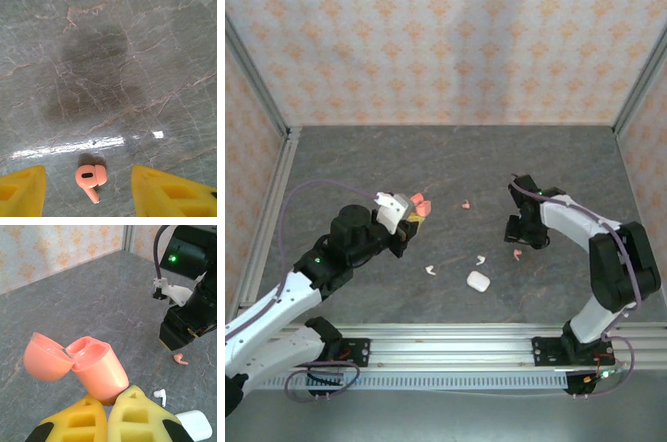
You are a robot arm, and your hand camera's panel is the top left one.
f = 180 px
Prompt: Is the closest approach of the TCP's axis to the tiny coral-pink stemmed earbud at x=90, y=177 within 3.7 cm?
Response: yes

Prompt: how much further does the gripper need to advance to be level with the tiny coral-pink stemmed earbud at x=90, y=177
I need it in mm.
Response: The approach-axis offset between the TCP and the tiny coral-pink stemmed earbud at x=90, y=177 is 17 mm.

